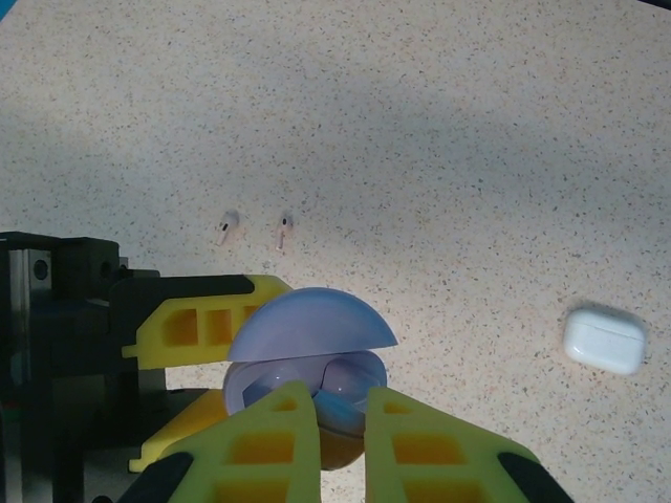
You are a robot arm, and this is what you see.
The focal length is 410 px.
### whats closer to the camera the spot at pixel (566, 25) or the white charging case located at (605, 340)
the white charging case located at (605, 340)

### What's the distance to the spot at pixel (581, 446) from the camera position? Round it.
about 33 cm

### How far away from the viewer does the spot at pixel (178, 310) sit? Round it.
about 12 cm

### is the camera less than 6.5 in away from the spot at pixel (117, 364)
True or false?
true

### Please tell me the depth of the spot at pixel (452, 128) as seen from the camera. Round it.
about 41 cm

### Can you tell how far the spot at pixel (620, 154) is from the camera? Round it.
about 38 cm

